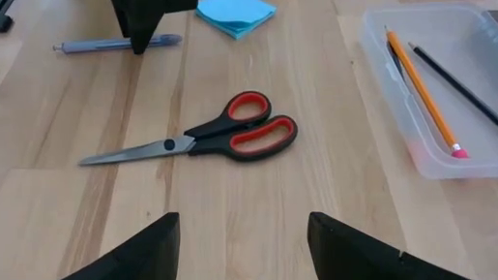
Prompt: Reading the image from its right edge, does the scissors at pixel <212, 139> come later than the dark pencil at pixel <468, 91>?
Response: yes

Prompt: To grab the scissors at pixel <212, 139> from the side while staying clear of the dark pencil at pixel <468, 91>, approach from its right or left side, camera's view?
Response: left

